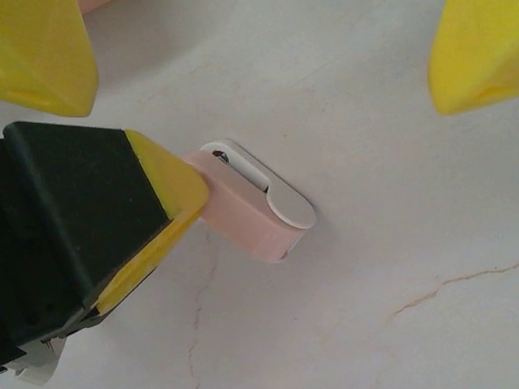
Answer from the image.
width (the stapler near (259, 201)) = 3.9cm.
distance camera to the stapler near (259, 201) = 18.4cm.
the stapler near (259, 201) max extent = 6.1cm.
